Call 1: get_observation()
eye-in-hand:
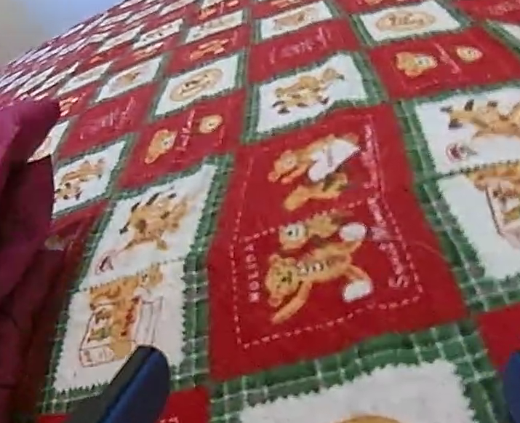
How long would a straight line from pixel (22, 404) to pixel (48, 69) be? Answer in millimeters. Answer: around 771 mm
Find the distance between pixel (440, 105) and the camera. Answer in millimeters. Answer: around 233 mm
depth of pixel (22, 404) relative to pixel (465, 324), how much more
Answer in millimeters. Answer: around 53 mm
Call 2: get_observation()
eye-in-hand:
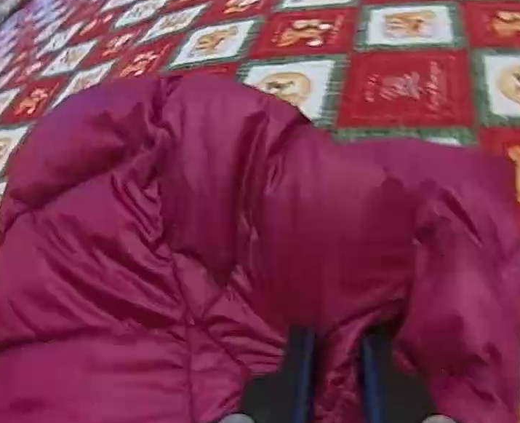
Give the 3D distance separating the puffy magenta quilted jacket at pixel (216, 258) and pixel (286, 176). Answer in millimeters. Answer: around 33 mm
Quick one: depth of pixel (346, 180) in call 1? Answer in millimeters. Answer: around 209 mm
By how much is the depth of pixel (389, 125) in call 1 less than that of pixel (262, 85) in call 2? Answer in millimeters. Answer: 127 mm
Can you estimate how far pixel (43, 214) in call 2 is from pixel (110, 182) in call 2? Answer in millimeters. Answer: around 34 mm
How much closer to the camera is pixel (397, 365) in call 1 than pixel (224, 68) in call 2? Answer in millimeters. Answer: 265 mm
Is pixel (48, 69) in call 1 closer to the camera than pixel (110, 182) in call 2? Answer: no
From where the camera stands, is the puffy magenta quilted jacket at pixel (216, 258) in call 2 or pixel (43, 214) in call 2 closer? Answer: the puffy magenta quilted jacket at pixel (216, 258) in call 2
